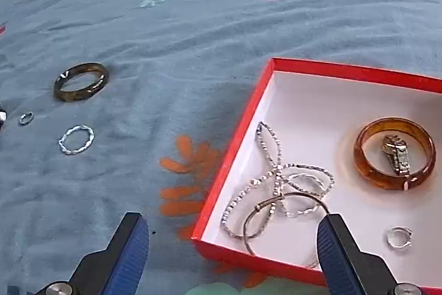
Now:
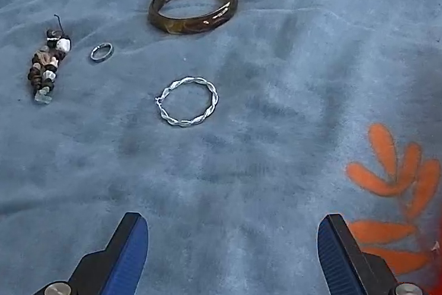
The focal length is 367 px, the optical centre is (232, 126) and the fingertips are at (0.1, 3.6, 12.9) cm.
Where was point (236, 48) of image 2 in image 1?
[104, 105]
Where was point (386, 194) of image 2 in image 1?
[184, 172]
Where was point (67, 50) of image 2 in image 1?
[4, 119]
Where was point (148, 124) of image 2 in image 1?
[55, 156]
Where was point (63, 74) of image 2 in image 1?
[3, 135]
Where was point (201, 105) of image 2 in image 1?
[84, 141]
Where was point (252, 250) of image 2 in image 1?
[107, 209]
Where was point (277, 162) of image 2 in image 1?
[121, 164]
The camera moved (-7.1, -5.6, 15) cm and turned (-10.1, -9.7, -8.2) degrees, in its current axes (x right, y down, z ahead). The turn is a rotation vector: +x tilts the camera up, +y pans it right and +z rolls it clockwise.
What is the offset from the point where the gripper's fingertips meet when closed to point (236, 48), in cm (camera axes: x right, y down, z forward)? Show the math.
In image 1: (104, 105)
Lens distortion: too large to triangulate
Depth ~ 25.7 cm
Right of the camera = (x - centre x) * depth / focal length = (236 - 232) * 25.7 / 367 = 0.3 cm
Down from the camera = (y - centre y) * depth / focal length = (48 - 126) * 25.7 / 367 = -5.5 cm
From the fingertips = (right, down, depth) - fingertips = (0.3, -5.5, 25.7) - (0.1, 3.6, 12.9) = (0.2, -9.1, 12.8) cm
Would the fingertips close on that exact spot? no
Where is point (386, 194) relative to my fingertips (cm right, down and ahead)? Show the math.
In image 1: (184, 172)
Lens distortion: too large to triangulate
Depth ~ 18.0 cm
Right of the camera ~ 8.2 cm
Down from the camera ~ 3.6 cm
From the fingertips = (right, down, depth) - fingertips = (8.2, 3.6, 18.0) - (0.1, 3.6, 12.9) = (8.1, 0.0, 5.1) cm
Would the fingertips close on that exact spot? no
